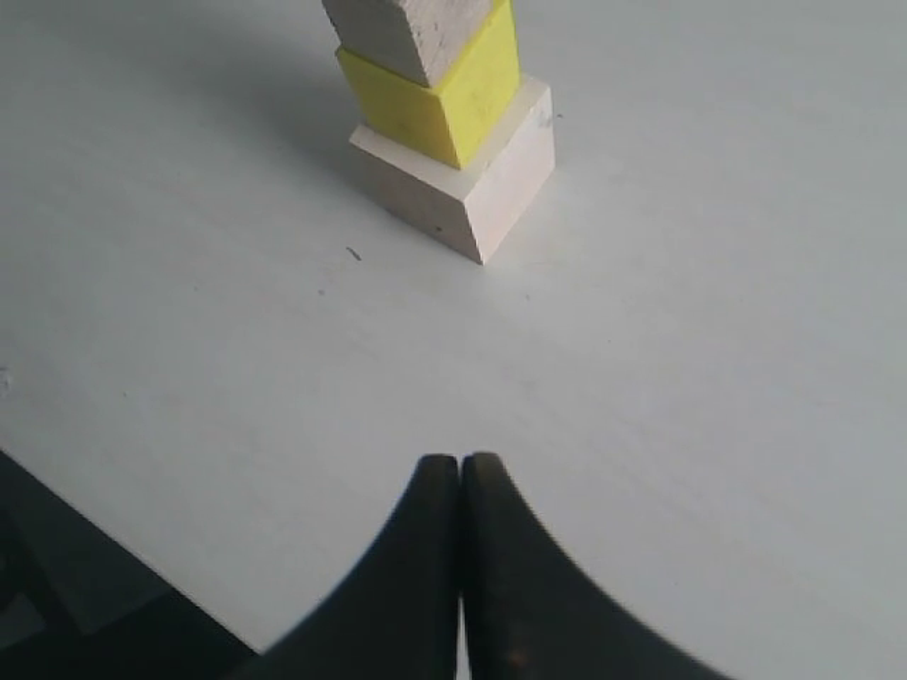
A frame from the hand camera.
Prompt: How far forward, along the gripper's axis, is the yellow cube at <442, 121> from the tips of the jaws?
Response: 231 mm

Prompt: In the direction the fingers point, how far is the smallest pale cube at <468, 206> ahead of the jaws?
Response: 256 mm

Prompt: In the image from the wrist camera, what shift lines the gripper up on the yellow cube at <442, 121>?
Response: left by 3 mm and up by 44 mm

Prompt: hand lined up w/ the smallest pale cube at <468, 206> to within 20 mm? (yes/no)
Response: yes

